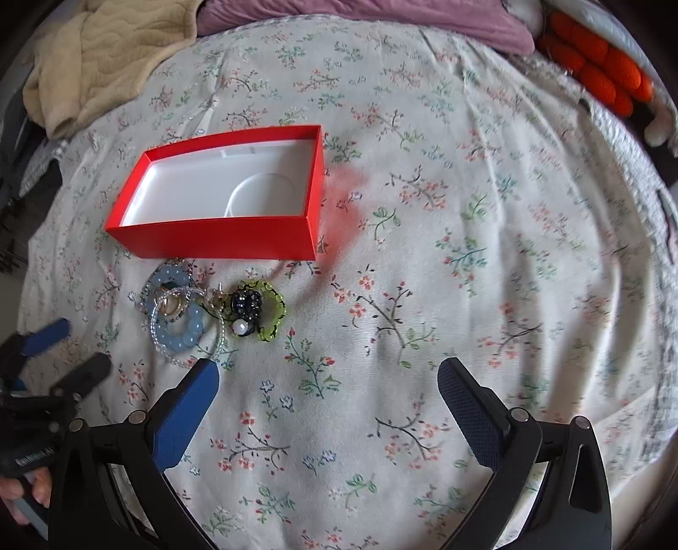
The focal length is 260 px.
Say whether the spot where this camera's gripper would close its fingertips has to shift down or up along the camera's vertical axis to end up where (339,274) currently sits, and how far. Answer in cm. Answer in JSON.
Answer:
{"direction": "up", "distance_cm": 4.5}

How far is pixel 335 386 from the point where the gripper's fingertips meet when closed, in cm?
4.8

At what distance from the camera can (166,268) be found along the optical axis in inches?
7.96

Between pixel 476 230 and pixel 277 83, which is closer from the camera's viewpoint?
pixel 476 230

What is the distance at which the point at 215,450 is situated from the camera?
151 mm

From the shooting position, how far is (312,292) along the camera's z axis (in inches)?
7.35

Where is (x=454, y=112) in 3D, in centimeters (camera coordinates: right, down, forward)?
(14.6, -20.7, 23.4)

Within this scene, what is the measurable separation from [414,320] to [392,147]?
6.59 inches

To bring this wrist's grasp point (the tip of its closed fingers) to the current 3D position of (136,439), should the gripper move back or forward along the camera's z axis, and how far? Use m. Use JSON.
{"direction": "back", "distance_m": 0.079}

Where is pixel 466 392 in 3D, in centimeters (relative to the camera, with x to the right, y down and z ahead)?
(4.8, 3.8, 7.9)

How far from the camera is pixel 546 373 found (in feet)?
0.47

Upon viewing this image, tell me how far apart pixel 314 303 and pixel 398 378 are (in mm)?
79

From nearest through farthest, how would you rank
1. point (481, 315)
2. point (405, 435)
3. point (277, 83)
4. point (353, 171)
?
1. point (405, 435)
2. point (481, 315)
3. point (353, 171)
4. point (277, 83)

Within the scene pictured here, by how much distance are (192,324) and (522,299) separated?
0.880ft

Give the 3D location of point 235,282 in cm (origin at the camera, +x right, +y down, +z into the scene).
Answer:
(-7.6, -0.3, 19.6)

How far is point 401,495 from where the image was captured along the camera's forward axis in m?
0.13

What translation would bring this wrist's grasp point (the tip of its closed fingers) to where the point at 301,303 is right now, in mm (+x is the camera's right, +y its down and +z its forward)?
(-23, -24, 57)

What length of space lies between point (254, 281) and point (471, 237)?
0.591 feet

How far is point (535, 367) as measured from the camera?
0.15 m

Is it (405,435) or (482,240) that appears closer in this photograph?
(405,435)

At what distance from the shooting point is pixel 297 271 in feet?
0.63

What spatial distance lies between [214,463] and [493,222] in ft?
1.00

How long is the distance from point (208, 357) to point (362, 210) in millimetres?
168

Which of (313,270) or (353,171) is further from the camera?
(353,171)

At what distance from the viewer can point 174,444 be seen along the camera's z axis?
6.1cm

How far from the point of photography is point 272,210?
6.89 inches

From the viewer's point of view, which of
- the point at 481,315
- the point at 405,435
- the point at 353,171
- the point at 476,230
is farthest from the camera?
the point at 353,171
